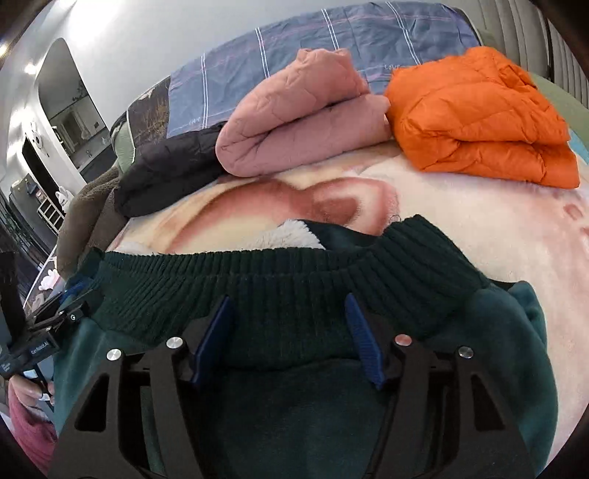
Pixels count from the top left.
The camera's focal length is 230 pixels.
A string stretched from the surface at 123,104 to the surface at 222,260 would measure 180 centimetres.
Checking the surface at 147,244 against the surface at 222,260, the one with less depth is the surface at 222,260.
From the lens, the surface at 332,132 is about 24 centimetres away.
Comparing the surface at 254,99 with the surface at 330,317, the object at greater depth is the surface at 254,99.
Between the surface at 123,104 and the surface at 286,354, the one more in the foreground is the surface at 286,354.
